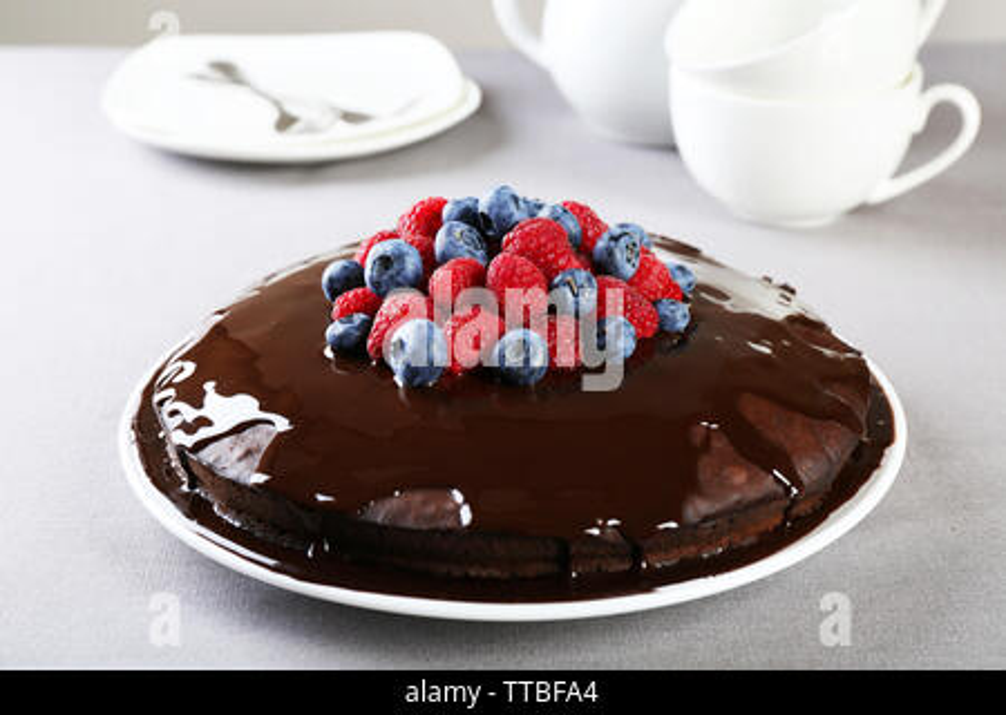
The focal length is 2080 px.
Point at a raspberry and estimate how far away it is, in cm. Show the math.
Position in the image: (517, 287)
Endpoints: (499, 255), (535, 313)
Apparent span = sqrt((535 - 499)^2 + (313 - 255)^2) = 68 px
True span: about 1.9 cm
Distance from the camera = focal length * true span / apparent span = 2080 * 1.9 / 68 = 58.1 cm
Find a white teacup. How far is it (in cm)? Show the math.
Position in the image: (810, 146)
Endpoints: (680, 150), (973, 139)
Apparent span = sqrt((973 - 680)^2 + (150 - 139)^2) = 293 px
True span: about 11.0 cm
Distance from the camera = focal length * true span / apparent span = 2080 * 11.0 / 293 = 78.1 cm
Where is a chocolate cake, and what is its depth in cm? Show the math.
Position in the image: (513, 445)
Endpoints: (150, 445), (868, 425)
Apparent span = sqrt((868 - 150)^2 + (445 - 425)^2) = 718 px
True span: about 19.1 cm
Distance from the camera = focal length * true span / apparent span = 2080 * 19.1 / 718 = 55.3 cm
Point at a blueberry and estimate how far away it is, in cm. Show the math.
Position in the image: (416, 354)
Endpoints: (412, 385), (423, 318)
Apparent span = sqrt((423 - 412)^2 + (385 - 318)^2) = 68 px
True span: about 1.8 cm
Distance from the camera = focal length * true span / apparent span = 2080 * 1.8 / 68 = 55.1 cm
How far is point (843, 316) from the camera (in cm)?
73.0
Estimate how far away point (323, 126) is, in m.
0.890
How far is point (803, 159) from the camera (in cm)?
77.7
